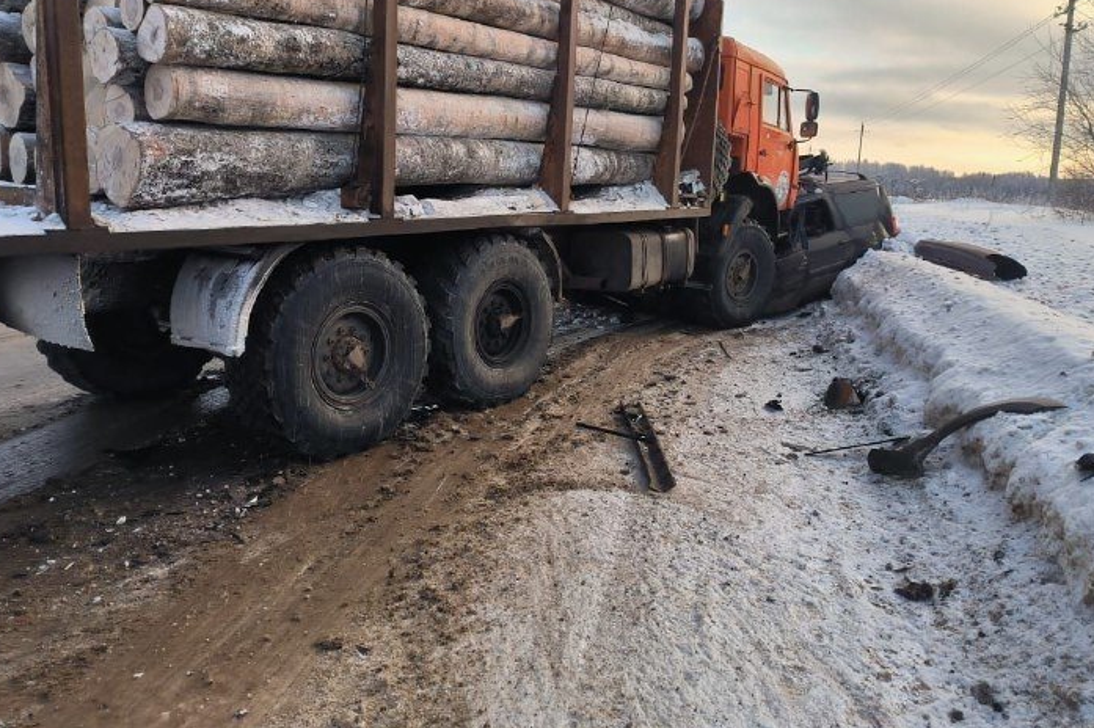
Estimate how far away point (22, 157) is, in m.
4.102
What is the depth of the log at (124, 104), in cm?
389.5
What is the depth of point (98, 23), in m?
3.867
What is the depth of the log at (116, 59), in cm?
379.5
